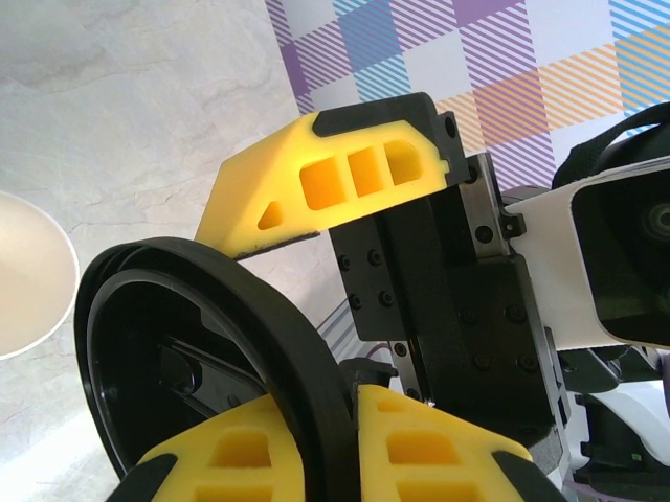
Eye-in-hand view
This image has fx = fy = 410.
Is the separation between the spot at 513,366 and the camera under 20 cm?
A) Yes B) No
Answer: A
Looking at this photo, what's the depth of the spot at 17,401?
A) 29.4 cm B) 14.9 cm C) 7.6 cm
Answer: A
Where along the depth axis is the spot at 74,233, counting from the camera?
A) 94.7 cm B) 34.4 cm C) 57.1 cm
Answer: B
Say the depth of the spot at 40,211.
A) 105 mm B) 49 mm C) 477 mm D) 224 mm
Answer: D
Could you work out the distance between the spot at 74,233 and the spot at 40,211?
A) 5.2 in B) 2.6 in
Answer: A
